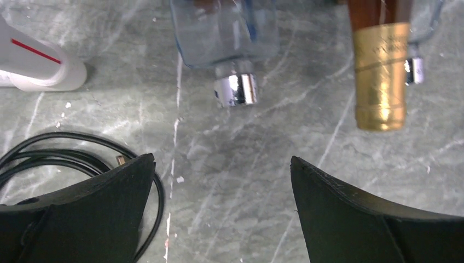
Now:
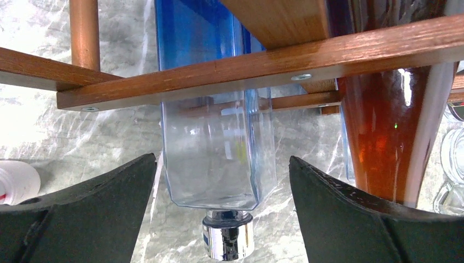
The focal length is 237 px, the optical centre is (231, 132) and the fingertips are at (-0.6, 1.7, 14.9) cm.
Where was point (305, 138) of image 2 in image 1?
[321, 30]
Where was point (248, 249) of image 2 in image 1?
[254, 95]
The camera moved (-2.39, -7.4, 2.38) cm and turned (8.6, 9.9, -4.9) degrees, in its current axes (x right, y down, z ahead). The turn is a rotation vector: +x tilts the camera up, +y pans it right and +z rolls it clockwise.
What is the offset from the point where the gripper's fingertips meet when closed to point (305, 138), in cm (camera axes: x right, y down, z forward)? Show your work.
In image 1: (321, 30)
Lens distortion: small
Corrected for the turn = (321, 30) rotated by (-8.6, -9.9, 4.9) degrees = (280, 79)
Disparity in y = 79 - 138 = -59 px
Pixels from centre = 79 - 132 = -53 px
Depth = (focal length * move down - pixels from centre * move ahead) / disparity = (237 * (-7.4) - (-53) * 2.38) / (-59) = (-1753.8 - (-126.14)) / (-59) = -1627.66 / (-59) = 27.6 cm
Right of the camera = (x - centre x) * depth / focal length = (305 - 231) * 27.6 / 237 = 8.6 cm
Down from the camera = (y - centre y) * depth / focal length = (138 - 132) * 27.6 / 237 = 0.7 cm
From the fingertips = (right, down, depth) - fingertips = (8.6, 0.7, 27.6) - (-0.6, 1.7, 14.9) = (9.2, -1.0, 12.7) cm
Is that point where the fingertips would close? no
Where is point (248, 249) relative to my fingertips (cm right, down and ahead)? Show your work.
In image 1: (254, 95)
Lens distortion: small
Corrected for the turn = (254, 95) rotated by (-8.6, -9.9, 4.9) degrees = (214, 131)
Disparity in y = 131 - 249 = -118 px
Pixels from centre = 131 - 132 = -1 px
Depth = (focal length * move down - pixels from centre * move ahead) / disparity = (237 * (-7.4) - (-1) * 2.38) / (-118) = (-1753.8 - (-2.38)) / (-118) = -1751.42 / (-118) = 14.8 cm
Right of the camera = (x - centre x) * depth / focal length = (248 - 231) * 14.8 / 237 = 1.1 cm
Down from the camera = (y - centre y) * depth / focal length = (249 - 132) * 14.8 / 237 = 7.3 cm
From the fingertips = (right, down, depth) - fingertips = (1.1, 7.3, 14.8) - (-0.6, 1.7, 14.9) = (1.7, 5.6, -0.1) cm
Is that point where the fingertips would close? no
